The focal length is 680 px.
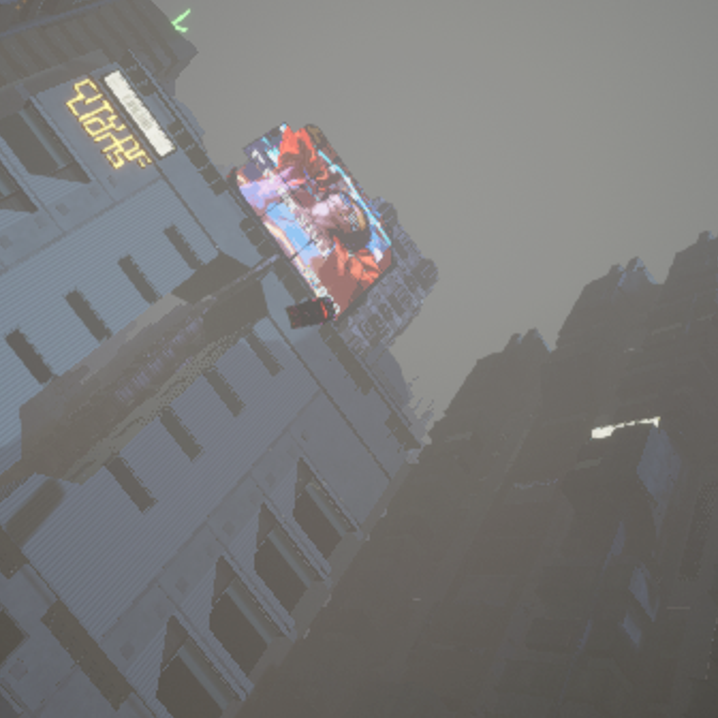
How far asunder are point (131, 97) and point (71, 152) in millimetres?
9206

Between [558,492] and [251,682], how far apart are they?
3202 cm

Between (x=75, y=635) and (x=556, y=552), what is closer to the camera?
(x=75, y=635)

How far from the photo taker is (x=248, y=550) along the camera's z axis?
58.7 meters

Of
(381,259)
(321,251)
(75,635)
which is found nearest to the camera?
(75,635)

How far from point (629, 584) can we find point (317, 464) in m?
27.2

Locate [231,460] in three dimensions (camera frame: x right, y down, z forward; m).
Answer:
(-11.34, 8.59, 59.55)

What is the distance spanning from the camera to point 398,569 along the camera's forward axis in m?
69.2

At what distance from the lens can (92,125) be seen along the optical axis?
57.9 metres

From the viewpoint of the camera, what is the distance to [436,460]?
79.7m

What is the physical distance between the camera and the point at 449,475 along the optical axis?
7680 cm

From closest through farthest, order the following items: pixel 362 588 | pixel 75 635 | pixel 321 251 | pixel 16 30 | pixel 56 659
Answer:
pixel 56 659 < pixel 75 635 < pixel 16 30 < pixel 362 588 < pixel 321 251

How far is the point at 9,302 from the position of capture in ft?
162

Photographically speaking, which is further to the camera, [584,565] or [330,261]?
[330,261]

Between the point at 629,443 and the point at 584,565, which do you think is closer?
the point at 584,565

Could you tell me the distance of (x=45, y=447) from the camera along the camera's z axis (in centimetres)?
7591

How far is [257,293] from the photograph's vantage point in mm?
67313

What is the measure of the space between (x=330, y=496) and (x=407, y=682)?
57.5 ft

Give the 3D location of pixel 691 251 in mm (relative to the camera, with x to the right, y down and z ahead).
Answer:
(37100, -12863, 83490)

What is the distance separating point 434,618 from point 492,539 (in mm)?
9173

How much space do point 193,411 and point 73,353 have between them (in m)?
11.4

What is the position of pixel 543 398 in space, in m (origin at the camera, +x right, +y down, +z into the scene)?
(20.13, 3.95, 82.04)

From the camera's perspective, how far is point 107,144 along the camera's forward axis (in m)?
58.5
